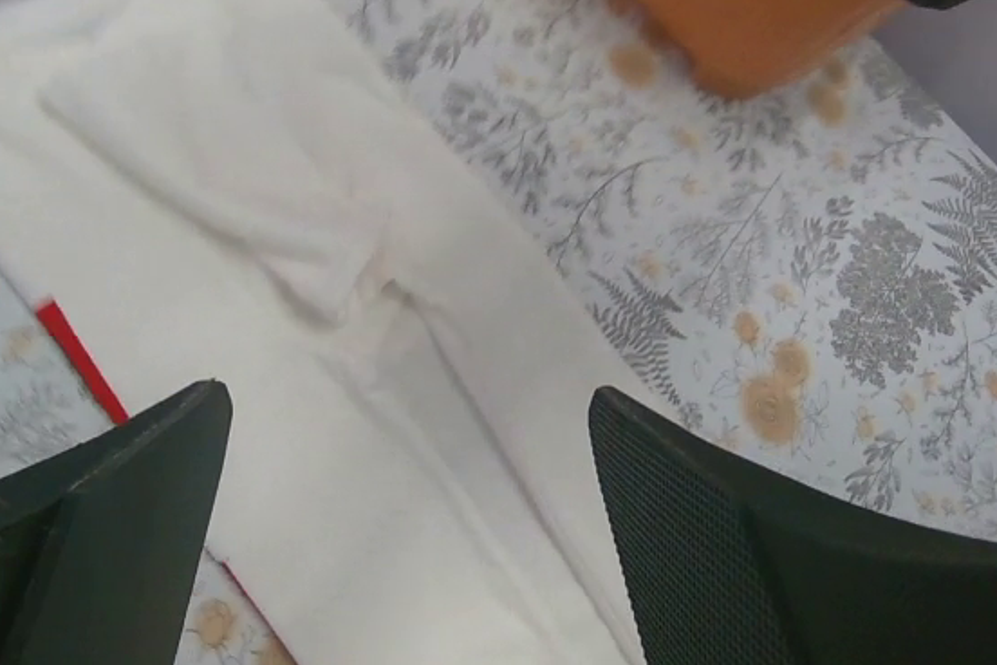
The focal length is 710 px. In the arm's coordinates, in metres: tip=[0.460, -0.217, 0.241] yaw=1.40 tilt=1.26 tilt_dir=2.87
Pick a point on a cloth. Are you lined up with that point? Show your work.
Cloth: at (141, 127)
Spot straight below the gripper: (269, 505)
Error right in the image ~ -0.088 m
Error up in the image ~ 0.203 m
Image right, in the arm's axes = (cos(yaw), sin(yaw)) = (cos(1.40), sin(1.40)) = (0.170, 0.985)
Image up, in the arm's axes = (-sin(yaw), cos(yaw)) = (-0.985, 0.170)
Move = error right * image right + error up * image up = -0.088 * (0.170, 0.985) + 0.203 * (-0.985, 0.170) = (-0.215, -0.052) m
Target = tip + move = (0.460, -0.217) + (-0.215, -0.052) = (0.245, -0.269) m
Distance to move = sqrt((-0.215)**2 + (-0.052)**2) = 0.221 m
Lined up (within 0.02 m)? 0.221 >= 0.02, so no
